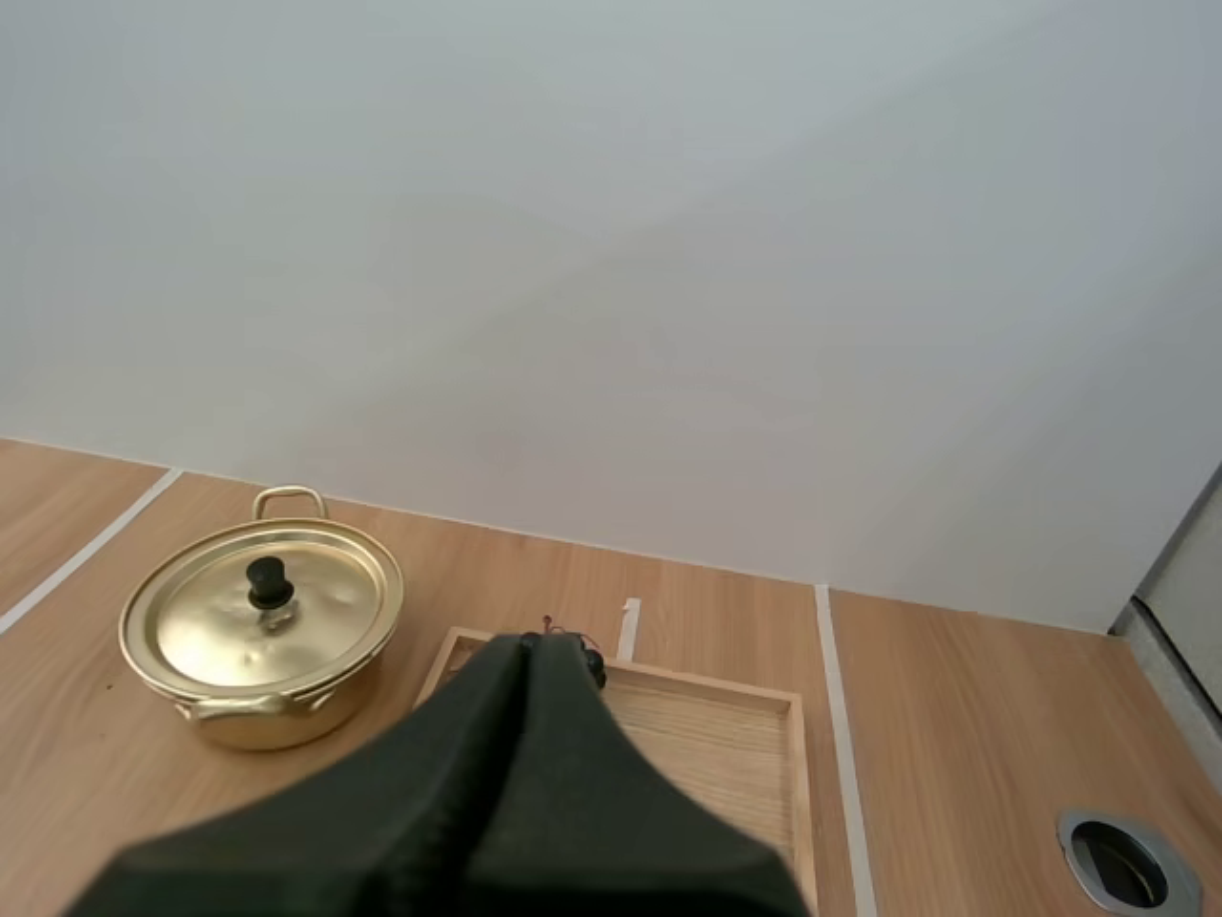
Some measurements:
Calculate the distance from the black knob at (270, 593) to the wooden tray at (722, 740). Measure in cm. around 31.7 cm
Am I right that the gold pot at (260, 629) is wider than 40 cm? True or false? false
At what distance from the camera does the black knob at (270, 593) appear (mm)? around 472 mm
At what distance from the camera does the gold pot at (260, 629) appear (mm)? around 461 mm
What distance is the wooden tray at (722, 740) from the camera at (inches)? around 20.1 in
